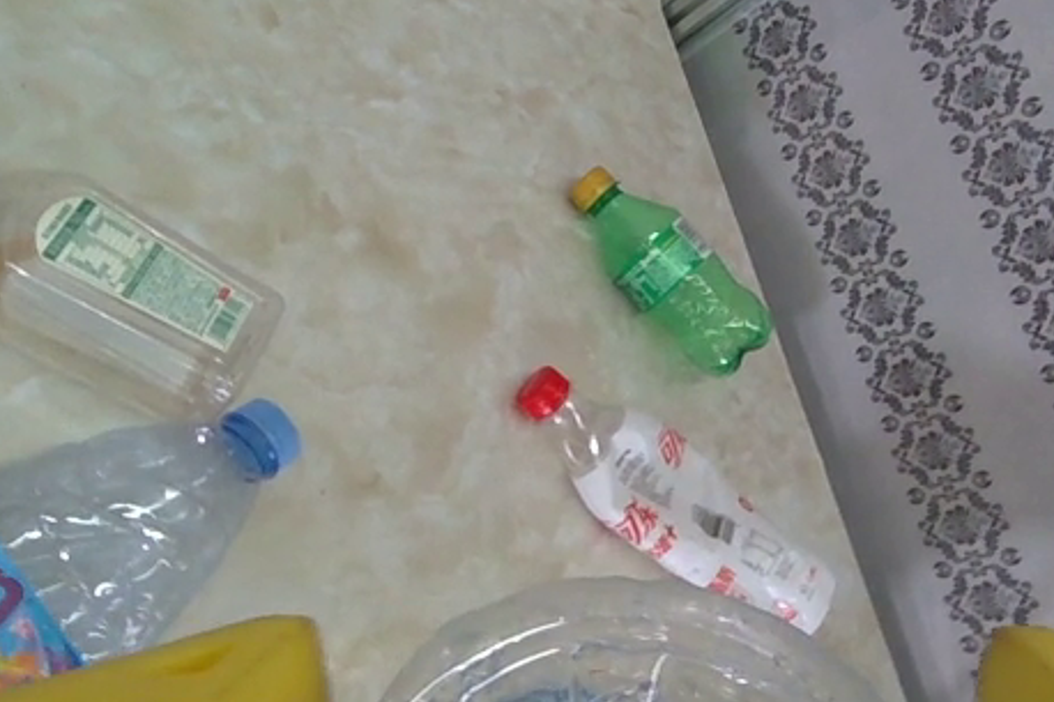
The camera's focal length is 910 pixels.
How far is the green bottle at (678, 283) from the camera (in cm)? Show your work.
Real span ≈ 15.8 cm
Opposite edges: (580, 179), (744, 352)
Span in the image = √((744 - 580)² + (352 - 179)²) = 238 px
Depth = focal length · real span / span in the image = 910 · 15.8 / 238 = 60.4 cm
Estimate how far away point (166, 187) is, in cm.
41.6
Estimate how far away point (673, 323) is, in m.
0.601
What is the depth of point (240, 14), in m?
0.475
